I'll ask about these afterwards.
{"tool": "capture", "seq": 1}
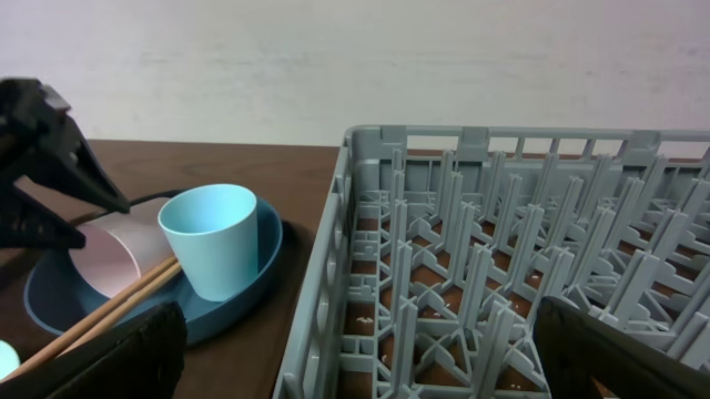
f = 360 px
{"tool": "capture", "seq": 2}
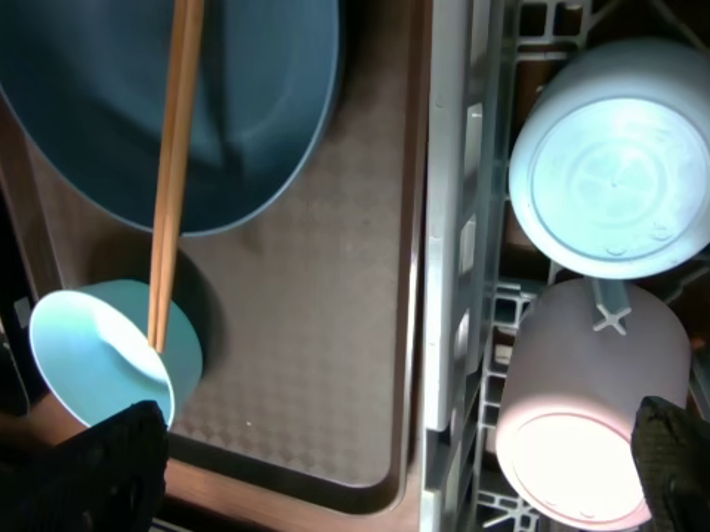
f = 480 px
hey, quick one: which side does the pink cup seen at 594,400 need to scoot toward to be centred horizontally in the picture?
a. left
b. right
a. left
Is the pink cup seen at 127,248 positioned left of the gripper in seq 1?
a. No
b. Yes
b. Yes
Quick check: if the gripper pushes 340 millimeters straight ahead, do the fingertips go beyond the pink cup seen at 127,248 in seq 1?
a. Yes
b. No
a. Yes
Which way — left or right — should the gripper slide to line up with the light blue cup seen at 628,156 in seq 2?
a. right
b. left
a. right
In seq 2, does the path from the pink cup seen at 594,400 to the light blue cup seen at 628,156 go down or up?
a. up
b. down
a. up
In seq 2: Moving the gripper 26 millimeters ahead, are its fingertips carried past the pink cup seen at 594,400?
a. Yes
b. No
b. No
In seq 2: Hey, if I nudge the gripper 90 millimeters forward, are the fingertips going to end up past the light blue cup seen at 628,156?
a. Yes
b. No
a. Yes
